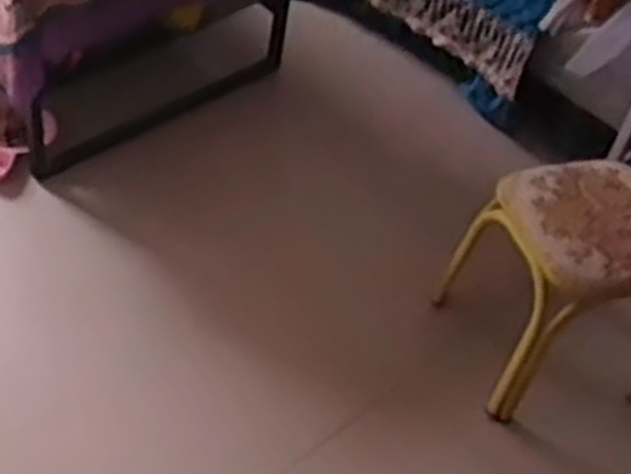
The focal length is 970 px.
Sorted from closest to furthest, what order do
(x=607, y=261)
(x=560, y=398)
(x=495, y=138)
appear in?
(x=607, y=261), (x=560, y=398), (x=495, y=138)

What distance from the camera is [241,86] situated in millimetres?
2288

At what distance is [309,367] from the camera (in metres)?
1.968

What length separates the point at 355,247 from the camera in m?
1.977

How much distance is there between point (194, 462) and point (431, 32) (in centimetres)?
113.4

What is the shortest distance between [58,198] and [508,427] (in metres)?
0.979

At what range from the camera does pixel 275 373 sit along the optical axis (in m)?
1.983

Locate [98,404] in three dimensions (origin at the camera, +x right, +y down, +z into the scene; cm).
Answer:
(-43.3, 33.4, 189.7)

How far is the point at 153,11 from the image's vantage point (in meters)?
2.003

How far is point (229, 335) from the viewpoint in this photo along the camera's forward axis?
1.996 meters

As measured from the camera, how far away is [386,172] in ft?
7.594

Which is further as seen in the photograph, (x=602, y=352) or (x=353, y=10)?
(x=353, y=10)

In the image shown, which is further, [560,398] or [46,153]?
[46,153]

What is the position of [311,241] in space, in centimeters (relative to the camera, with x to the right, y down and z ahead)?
(-1.0, 1.0, 198.8)

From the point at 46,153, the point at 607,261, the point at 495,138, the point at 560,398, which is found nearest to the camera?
the point at 607,261

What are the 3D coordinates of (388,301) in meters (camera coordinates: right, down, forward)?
(0.141, 0.128, 1.954)

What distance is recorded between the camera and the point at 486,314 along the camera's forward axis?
1.872 meters

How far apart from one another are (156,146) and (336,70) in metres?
0.524

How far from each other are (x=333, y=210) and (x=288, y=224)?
3.81 inches

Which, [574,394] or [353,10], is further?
[353,10]

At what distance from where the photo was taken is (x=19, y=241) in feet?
6.259

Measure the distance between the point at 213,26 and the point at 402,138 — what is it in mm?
527

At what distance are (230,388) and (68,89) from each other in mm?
700
